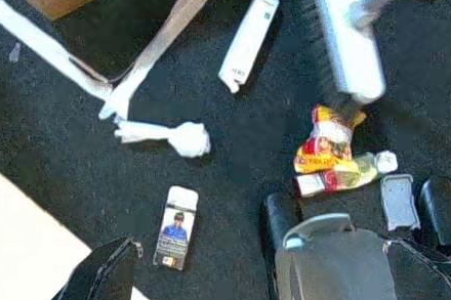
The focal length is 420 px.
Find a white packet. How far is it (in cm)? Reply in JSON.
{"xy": [252, 35], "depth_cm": 59.8}
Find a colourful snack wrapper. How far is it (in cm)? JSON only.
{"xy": [330, 152], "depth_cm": 60.8}
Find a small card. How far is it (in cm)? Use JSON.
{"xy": [176, 242], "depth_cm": 63.7}
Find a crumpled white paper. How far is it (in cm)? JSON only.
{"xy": [167, 135], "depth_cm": 62.1}
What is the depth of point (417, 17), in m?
0.628
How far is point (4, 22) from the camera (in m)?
0.621
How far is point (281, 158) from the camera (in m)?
0.644
